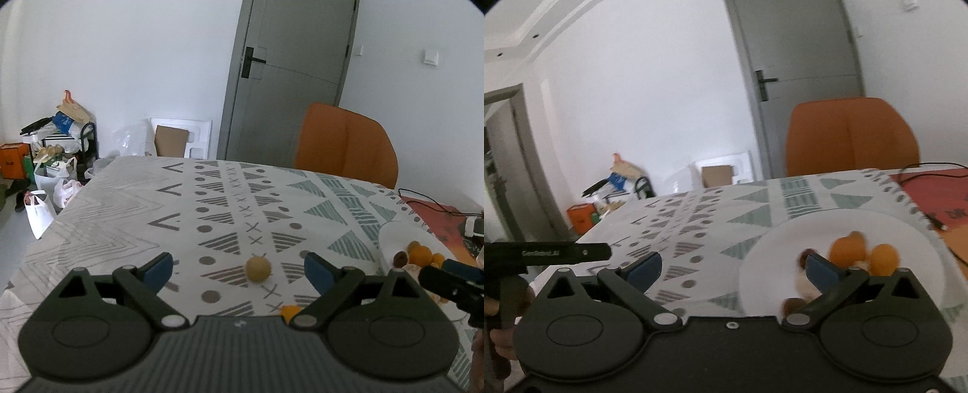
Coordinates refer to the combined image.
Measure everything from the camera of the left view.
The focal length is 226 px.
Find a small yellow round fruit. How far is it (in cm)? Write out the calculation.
Location: (258, 268)
Edge pixels: (244, 268), (271, 270)
Span in pixels = sqrt((271 - 244)^2 + (270 - 268)^2) = 27 px
Real span ≈ 2.9 cm
Distance = focal length * real span / span in pixels = 226 * 2.9 / 27 = 24.3 cm
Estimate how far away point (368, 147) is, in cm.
77.6
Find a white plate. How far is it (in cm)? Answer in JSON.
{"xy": [393, 235], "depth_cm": 30.5}
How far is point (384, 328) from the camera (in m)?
0.048
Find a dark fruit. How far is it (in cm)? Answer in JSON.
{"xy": [400, 259], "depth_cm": 26.6}
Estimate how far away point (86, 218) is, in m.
0.261
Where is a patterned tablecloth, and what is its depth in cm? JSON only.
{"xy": [212, 212], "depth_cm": 32.3}
